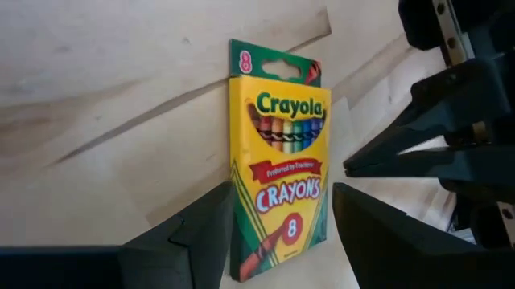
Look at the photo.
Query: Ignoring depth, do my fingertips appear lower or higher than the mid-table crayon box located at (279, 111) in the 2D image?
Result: lower
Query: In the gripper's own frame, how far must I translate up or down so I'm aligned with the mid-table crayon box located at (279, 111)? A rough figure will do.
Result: 3 centimeters up
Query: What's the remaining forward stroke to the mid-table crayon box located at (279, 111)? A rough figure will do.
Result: 3 centimeters
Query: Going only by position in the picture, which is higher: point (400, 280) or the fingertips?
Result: the fingertips
